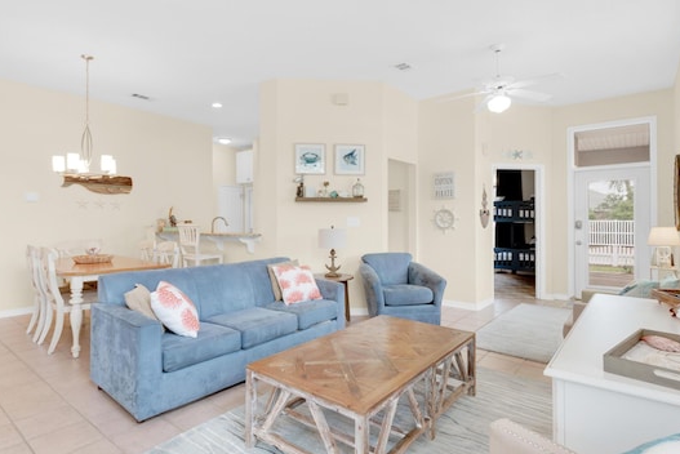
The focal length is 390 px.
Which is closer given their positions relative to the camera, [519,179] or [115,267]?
[115,267]

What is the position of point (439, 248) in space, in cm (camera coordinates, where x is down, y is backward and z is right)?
(30, -578, 142)

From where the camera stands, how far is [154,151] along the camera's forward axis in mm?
6190

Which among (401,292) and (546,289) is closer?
(401,292)

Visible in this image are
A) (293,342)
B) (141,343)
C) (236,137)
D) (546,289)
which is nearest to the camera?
(141,343)

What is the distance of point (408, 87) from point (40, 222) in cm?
517

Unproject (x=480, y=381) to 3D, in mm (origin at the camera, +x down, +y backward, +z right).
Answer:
(1156, -3071, 1050)

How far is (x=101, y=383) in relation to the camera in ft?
8.70

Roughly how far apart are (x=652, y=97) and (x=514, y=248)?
3875 mm

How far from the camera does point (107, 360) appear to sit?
2.56 m

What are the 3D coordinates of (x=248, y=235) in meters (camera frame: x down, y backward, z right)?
(0.10, -4.93, -1.18)

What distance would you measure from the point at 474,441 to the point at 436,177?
403 cm

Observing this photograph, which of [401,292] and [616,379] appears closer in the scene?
[616,379]

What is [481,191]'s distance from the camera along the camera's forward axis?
5.64 m

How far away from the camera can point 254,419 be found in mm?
2176

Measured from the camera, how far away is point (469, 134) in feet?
17.9

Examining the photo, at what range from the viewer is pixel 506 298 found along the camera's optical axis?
635cm

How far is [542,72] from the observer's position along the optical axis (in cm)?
475

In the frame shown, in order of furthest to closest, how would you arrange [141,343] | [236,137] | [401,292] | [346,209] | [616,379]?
[236,137] > [346,209] > [401,292] > [141,343] > [616,379]

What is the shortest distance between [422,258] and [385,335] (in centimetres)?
336

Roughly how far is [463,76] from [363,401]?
14.0ft

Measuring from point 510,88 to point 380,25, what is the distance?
1419mm

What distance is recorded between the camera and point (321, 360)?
222cm
